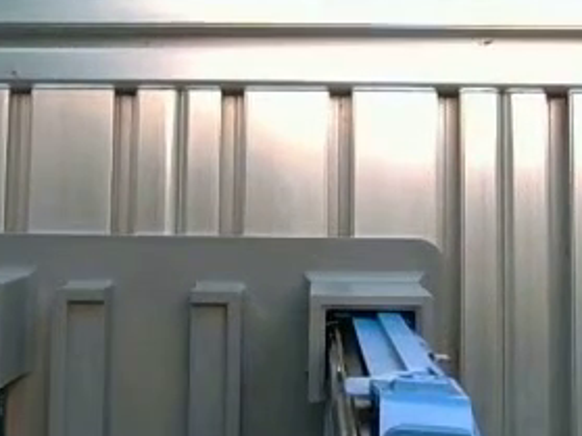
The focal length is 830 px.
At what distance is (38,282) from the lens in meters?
0.30

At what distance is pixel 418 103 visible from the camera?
29.7cm

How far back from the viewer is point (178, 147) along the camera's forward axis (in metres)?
0.30

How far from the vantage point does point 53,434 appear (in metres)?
0.29

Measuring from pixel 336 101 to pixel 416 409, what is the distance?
0.17 metres

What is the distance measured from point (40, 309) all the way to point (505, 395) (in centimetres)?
16.7

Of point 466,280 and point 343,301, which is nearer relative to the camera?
point 343,301

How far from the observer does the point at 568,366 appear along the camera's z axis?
0.30 meters

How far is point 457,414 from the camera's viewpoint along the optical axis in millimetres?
153

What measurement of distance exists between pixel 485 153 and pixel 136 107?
0.13 m

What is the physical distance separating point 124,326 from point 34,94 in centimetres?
9.0

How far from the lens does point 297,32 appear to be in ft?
0.97

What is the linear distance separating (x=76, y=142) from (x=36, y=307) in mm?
59

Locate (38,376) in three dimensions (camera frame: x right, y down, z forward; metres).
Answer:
(-0.088, 0.055, 0.299)

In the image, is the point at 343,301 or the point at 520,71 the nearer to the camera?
the point at 343,301

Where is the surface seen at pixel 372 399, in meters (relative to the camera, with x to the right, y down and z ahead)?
(0.016, 0.035, 0.168)

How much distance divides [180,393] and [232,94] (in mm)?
106

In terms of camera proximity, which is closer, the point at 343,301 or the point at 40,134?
the point at 343,301

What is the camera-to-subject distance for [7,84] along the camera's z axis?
0.30m

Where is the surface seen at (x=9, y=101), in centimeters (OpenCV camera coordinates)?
(-10.3, -4.3, 30.1)

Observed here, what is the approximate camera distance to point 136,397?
296mm
